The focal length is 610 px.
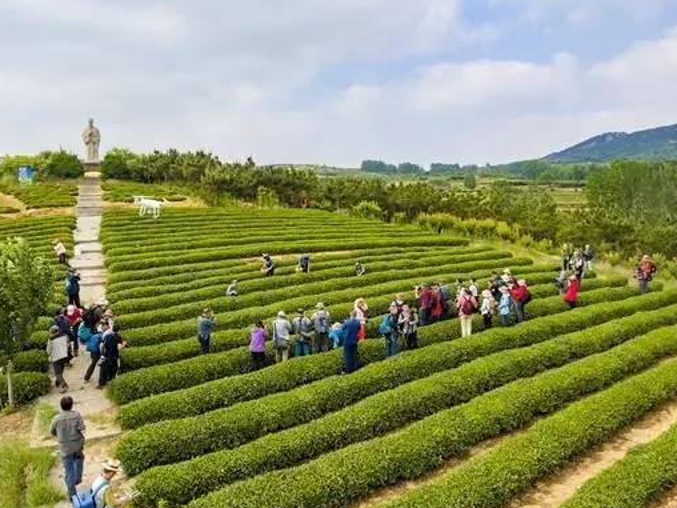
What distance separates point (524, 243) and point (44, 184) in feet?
153

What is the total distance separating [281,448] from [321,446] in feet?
3.07

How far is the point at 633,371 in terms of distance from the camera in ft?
58.9

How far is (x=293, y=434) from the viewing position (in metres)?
12.8

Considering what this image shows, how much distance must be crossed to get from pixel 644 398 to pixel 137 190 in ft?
171

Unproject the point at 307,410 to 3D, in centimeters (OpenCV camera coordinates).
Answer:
(-73, 364, 1423)

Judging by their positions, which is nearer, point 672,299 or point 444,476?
point 444,476

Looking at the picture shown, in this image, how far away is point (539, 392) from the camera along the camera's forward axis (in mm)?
15109

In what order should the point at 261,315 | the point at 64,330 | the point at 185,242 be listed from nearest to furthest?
the point at 64,330
the point at 261,315
the point at 185,242

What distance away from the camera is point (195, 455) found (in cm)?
1255

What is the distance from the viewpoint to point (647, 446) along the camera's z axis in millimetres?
12795

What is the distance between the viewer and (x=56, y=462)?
12.5 metres

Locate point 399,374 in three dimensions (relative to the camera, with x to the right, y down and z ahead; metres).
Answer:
(1.62, 3.21, 16.37)

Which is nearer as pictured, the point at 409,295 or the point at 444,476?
the point at 444,476

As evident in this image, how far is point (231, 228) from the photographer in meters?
40.9

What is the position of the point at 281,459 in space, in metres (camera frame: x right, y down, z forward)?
(-1.13, 4.09, 12.14)

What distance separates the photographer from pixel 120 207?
49135 mm

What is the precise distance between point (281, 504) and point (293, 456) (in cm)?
203

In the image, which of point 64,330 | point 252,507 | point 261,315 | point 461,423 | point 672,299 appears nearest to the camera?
point 252,507

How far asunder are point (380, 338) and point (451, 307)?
338 centimetres

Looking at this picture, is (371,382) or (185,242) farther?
(185,242)

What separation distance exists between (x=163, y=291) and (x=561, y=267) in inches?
803

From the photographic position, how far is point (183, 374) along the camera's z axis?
16.3 meters
